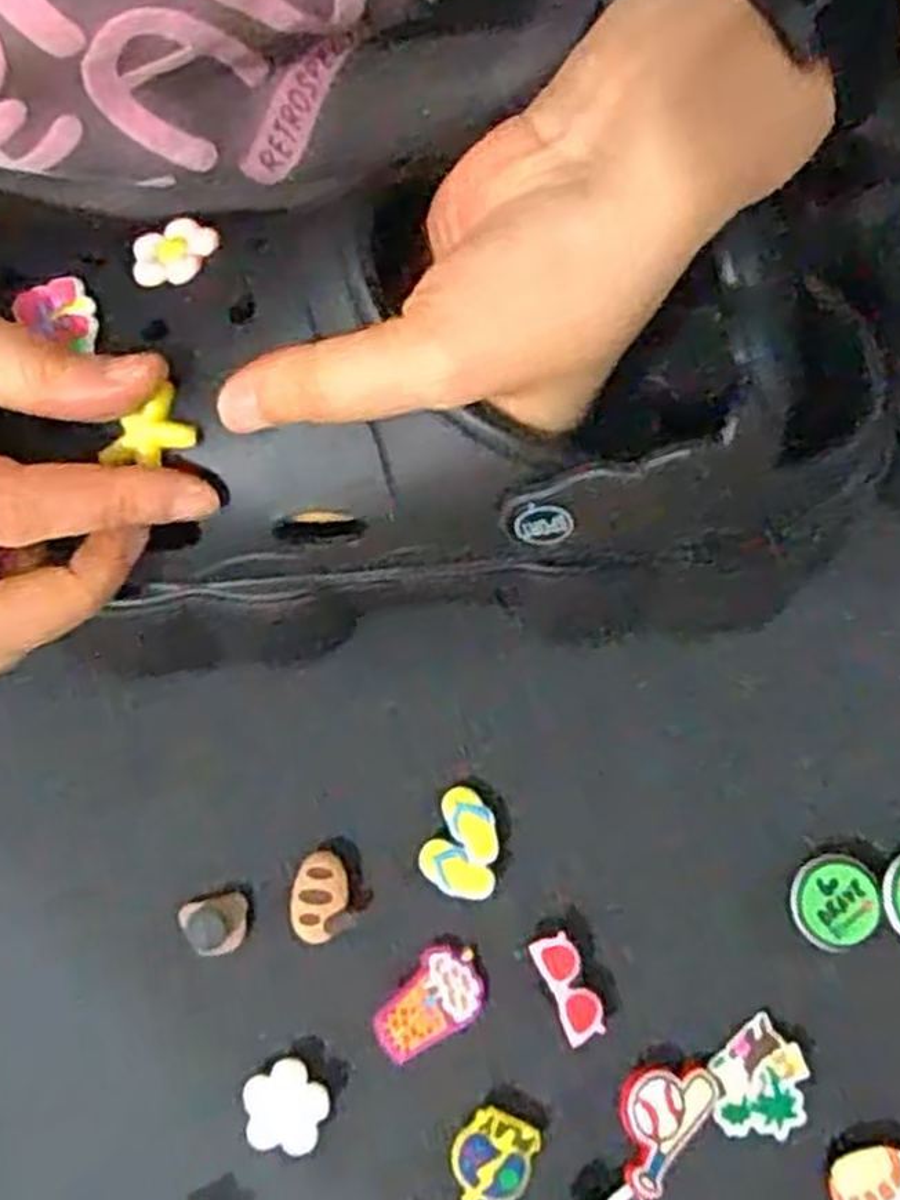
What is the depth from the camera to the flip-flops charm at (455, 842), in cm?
31.0
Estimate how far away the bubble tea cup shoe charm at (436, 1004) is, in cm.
29.8
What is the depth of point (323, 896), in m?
0.301
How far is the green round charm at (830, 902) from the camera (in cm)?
30.7
